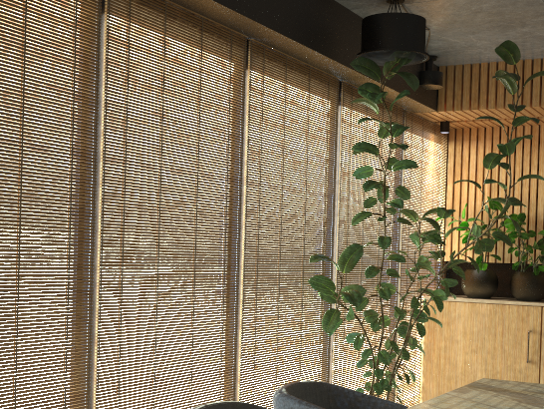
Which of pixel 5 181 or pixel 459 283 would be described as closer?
pixel 5 181

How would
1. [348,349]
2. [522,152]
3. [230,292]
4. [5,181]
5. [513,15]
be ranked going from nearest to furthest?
[5,181] → [230,292] → [513,15] → [348,349] → [522,152]

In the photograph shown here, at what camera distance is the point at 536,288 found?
865 cm

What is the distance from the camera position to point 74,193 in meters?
4.37

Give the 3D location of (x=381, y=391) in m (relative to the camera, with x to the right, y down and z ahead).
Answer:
(0.88, 1.51, 7.05)

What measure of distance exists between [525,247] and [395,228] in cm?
140

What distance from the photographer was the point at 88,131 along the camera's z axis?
14.7ft

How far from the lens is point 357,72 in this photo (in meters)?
6.87

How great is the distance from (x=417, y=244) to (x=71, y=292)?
4.48 metres

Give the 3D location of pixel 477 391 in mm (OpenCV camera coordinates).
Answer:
(1147, 1041, 4881)

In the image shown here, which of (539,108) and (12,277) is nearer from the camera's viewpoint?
(12,277)

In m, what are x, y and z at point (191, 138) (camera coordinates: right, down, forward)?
(-0.48, -0.39, 5.29)

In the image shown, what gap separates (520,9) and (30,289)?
4.26m

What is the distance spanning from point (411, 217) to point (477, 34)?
67.5 inches

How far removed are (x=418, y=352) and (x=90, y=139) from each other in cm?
536

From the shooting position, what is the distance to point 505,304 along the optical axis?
28.3 ft

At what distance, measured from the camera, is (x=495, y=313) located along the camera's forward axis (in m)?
8.66

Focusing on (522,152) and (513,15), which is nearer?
(513,15)

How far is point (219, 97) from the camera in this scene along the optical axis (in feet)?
18.3

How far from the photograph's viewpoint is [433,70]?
846 cm

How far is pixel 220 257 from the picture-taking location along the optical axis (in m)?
5.57

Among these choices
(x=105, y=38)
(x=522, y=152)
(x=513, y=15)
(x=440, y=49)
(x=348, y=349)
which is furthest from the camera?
(x=522, y=152)

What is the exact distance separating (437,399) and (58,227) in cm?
212
